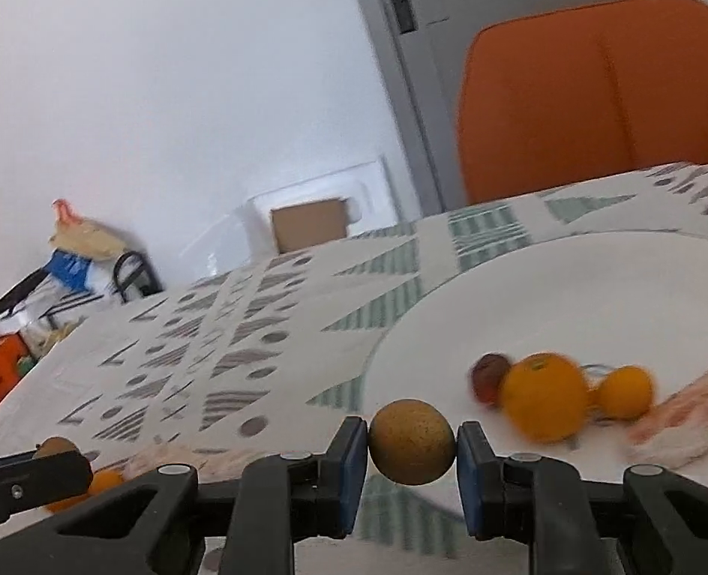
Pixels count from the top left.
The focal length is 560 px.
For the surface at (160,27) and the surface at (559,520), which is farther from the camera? The surface at (160,27)
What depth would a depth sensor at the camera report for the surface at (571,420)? About 208 mm
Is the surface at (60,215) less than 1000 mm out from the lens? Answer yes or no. No
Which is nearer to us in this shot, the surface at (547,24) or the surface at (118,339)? The surface at (118,339)
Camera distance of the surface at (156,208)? About 1875 mm
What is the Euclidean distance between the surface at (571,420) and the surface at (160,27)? About 1800 mm
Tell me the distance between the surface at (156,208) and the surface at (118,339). About 1469 mm
